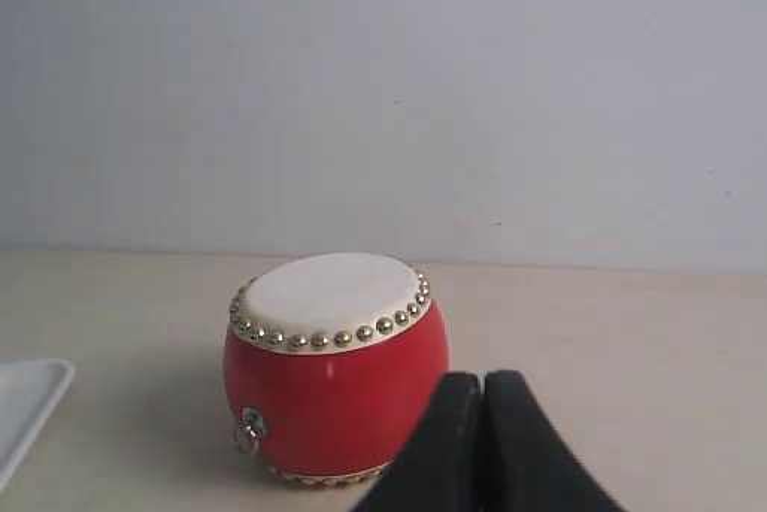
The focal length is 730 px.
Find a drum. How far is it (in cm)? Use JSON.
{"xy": [336, 367], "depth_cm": 39.7}
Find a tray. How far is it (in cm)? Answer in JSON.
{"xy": [23, 408], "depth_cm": 51.5}
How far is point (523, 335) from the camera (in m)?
0.584
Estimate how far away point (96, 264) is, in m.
0.747
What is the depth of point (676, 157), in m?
0.623
